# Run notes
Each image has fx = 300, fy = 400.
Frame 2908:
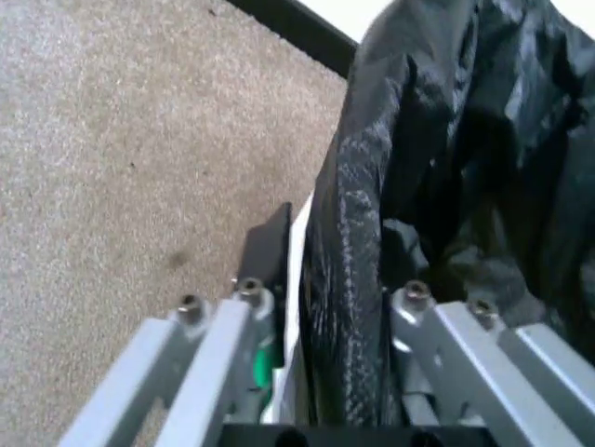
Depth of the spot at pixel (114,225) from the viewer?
approximately 30.3 cm
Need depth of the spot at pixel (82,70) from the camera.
approximately 33.0 cm
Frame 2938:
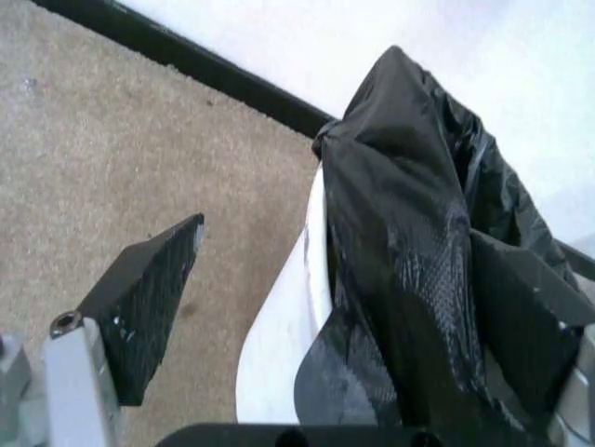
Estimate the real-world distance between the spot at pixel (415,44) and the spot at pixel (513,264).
approximately 45.3 cm
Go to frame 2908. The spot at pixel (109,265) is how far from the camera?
approximately 29.0 cm
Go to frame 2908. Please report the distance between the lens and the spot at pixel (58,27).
approximately 33.2 cm
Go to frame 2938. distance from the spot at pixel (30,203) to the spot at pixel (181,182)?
approximately 17.8 cm
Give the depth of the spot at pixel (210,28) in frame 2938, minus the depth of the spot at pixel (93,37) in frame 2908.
13.6 cm
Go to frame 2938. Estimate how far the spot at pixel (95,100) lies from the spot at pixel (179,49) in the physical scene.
approximately 14.4 cm
